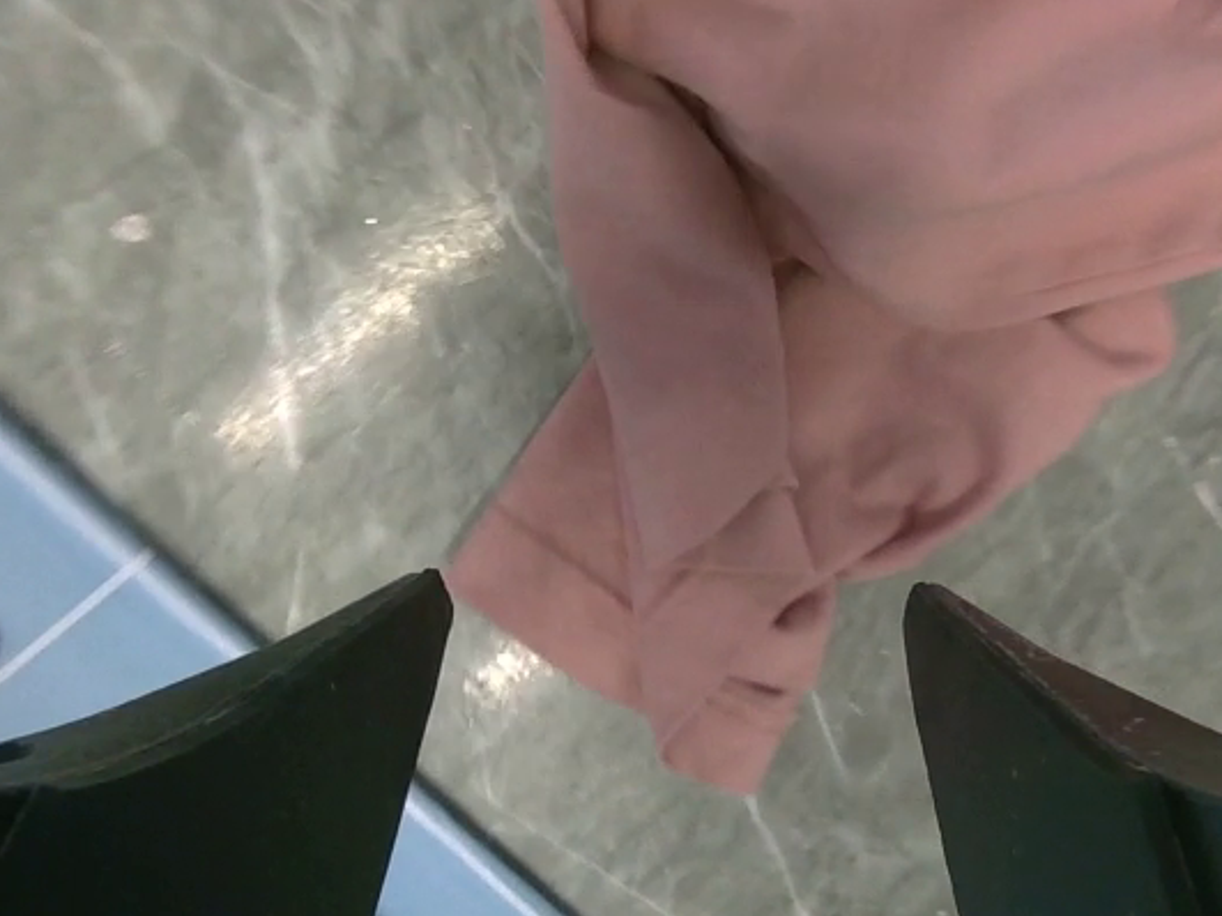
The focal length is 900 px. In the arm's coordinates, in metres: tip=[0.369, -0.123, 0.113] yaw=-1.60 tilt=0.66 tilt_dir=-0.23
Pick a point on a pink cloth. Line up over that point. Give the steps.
Pink cloth: at (887, 187)
Where the gripper would land: (643, 506)
Offset right in the picture ≈ 0.045 m
Offset up in the picture ≈ 0.069 m
Picture right, in the arm's axes = (cos(yaw), sin(yaw)) = (cos(-1.60), sin(-1.60)) = (-0.029, -1.000)
Picture up, in the arm's axes = (-sin(yaw), cos(yaw)) = (1.000, -0.029)
Move = offset right · picture right + offset up · picture up = 0.045 · (-0.029, -1.000) + 0.069 · (1.000, -0.029) = (0.068, -0.047) m
Target = tip + move = (0.369, -0.123) + (0.068, -0.047) = (0.437, -0.170) m
Length of the move = √(0.068² + (-0.047)²) = 0.083 m
Lined up to begin with (within 0.02 m)? 0.083 ≥ 0.02, so no
